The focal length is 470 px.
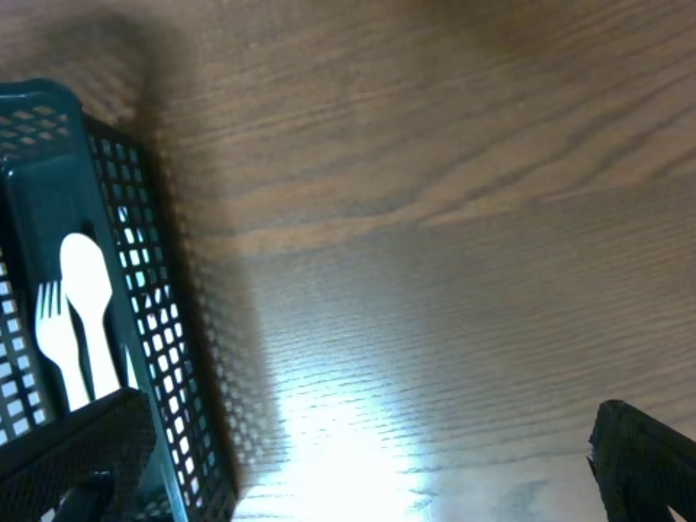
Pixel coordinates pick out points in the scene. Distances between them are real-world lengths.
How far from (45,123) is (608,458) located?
0.981 feet

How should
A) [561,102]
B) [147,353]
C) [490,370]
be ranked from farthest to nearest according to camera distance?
1. [490,370]
2. [561,102]
3. [147,353]

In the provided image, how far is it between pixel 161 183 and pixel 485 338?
9.20 inches

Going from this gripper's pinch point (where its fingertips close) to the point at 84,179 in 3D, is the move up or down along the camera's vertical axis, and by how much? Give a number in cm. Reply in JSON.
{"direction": "up", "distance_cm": 7.5}

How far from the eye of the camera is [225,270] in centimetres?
31.5

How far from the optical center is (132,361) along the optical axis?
235 millimetres

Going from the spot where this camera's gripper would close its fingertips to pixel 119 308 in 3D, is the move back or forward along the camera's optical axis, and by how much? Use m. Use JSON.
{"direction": "forward", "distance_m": 0.142}

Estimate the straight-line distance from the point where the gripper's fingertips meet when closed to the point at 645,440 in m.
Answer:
0.050

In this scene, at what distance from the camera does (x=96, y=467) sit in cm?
8.1

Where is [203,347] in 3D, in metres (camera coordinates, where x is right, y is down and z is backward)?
(-0.097, 0.058, -0.322)

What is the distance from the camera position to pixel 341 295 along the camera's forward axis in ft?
1.010

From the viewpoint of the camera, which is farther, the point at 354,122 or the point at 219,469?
the point at 219,469

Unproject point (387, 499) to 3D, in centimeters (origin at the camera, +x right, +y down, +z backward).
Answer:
(2.8, 16.3, -32.0)

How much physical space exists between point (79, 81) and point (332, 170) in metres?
0.177

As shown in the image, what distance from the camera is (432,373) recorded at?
0.307 m

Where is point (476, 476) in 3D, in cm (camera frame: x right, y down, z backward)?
(8.6, 14.4, -31.1)

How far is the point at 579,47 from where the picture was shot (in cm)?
27.5

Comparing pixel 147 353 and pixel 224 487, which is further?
pixel 224 487

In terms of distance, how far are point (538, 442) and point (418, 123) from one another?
221 millimetres

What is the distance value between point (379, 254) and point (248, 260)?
0.086 metres

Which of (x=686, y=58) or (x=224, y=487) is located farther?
(x=224, y=487)

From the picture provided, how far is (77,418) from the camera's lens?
0.275 feet

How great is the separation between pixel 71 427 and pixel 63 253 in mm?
269

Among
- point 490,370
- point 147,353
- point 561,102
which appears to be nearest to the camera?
point 147,353

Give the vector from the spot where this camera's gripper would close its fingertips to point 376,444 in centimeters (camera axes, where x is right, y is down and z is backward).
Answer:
(1.5, 8.9, -22.1)

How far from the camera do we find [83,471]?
0.078 meters

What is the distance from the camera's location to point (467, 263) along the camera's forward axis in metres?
0.297
